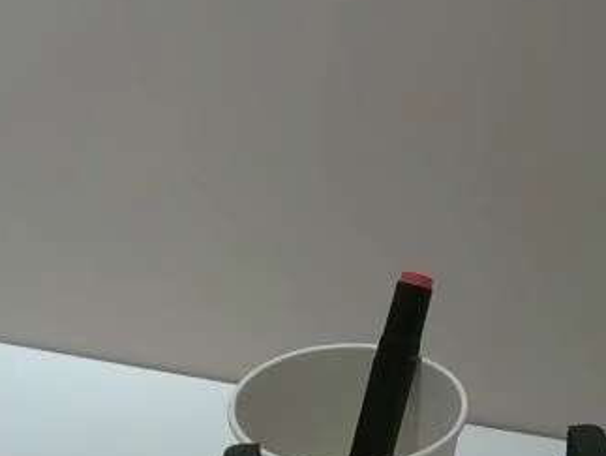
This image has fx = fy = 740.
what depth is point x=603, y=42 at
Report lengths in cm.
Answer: 33.9 cm
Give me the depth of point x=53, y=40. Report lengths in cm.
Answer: 46.2 cm
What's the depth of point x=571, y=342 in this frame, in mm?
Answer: 396 mm
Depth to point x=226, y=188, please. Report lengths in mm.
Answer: 451 mm
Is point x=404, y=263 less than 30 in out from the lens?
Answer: yes
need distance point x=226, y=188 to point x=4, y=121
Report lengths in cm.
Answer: 15.7 cm
